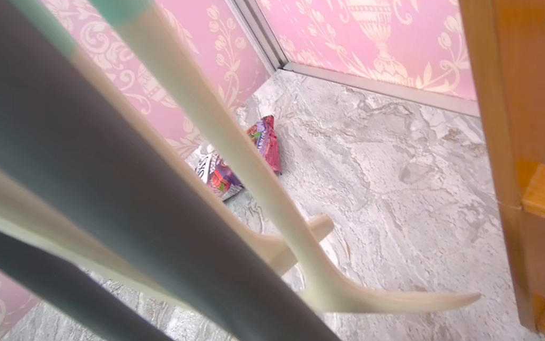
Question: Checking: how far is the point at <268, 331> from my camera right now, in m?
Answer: 0.094 m

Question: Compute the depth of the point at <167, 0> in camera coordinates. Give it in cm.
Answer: 65.8 cm

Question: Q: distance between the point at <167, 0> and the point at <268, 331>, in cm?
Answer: 67.3 cm

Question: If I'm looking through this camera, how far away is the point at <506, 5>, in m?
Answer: 0.097 m

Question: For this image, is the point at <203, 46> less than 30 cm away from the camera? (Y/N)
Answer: N

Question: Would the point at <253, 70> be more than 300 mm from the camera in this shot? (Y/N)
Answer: Y

